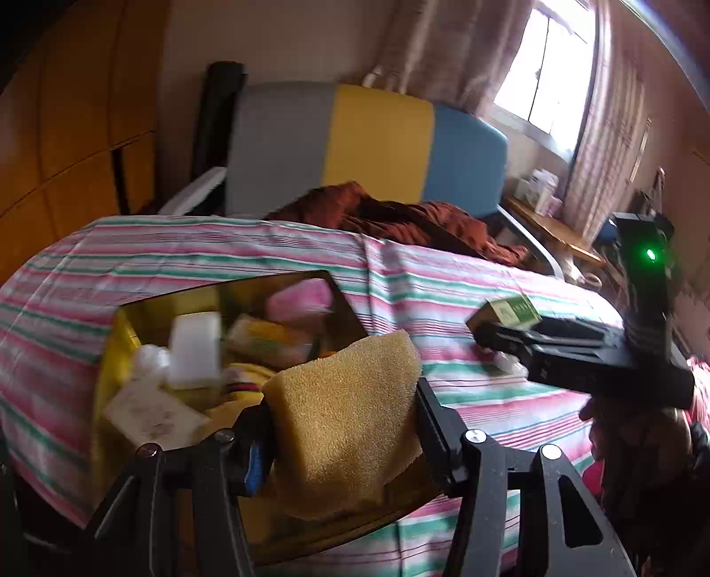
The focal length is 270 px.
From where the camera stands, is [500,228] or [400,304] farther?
[500,228]

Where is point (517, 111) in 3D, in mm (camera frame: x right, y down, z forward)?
(929, -1095, 984)

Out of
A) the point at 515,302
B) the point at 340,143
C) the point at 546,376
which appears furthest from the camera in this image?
the point at 340,143

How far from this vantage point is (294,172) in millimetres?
896

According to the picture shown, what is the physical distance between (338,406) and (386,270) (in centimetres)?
39.1

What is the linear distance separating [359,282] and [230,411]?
0.29m

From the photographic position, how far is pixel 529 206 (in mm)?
1153

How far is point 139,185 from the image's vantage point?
855 millimetres

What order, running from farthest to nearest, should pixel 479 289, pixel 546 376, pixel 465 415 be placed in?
pixel 479 289 → pixel 465 415 → pixel 546 376

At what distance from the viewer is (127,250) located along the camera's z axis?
39.5 centimetres

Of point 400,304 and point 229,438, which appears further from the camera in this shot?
point 400,304

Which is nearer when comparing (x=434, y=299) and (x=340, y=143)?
(x=434, y=299)

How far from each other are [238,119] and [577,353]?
112.7cm

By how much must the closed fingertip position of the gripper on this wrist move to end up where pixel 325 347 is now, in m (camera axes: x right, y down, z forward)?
(-0.027, 0.008, 0.180)

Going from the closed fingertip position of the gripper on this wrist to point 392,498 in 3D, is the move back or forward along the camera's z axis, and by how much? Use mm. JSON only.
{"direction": "forward", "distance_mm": 66}

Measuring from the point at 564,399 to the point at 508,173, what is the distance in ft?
4.54

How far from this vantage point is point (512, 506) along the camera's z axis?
18.6cm

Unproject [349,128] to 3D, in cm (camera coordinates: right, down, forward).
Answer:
(0.0, -65.3, 82.1)

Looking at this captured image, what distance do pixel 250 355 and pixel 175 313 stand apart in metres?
0.12

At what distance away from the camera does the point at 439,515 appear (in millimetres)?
186

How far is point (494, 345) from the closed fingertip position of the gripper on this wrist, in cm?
13.0

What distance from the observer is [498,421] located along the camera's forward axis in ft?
0.87

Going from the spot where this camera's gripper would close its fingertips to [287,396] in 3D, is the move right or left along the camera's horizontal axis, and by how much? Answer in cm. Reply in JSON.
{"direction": "left", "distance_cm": 2.0}

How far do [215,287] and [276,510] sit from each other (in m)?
0.24

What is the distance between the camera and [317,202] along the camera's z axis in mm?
607

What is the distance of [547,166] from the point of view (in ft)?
3.68

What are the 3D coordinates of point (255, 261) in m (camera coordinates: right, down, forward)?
(-0.150, -0.078, 0.415)
